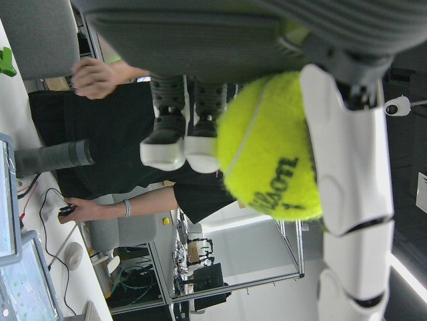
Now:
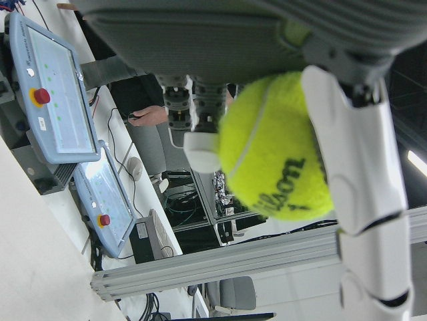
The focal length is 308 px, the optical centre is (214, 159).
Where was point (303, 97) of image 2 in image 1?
moved
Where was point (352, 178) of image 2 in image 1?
moved
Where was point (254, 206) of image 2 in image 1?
moved
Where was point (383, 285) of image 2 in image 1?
moved
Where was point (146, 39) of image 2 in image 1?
on the gripper
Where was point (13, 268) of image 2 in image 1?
out of view
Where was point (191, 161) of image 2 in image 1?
moved
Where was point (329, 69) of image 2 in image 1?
on the gripper
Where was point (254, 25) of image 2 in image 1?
on the gripper
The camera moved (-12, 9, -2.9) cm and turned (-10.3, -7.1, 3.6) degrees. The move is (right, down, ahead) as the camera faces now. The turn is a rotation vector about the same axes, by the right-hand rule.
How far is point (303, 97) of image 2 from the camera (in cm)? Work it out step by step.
Match in image 1: it moved, so can't triangulate
Depth by eye ≈ 9.0 cm
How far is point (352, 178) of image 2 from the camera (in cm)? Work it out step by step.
Match in image 1: it moved, so can't triangulate
Depth by eye ≈ 7.3 cm
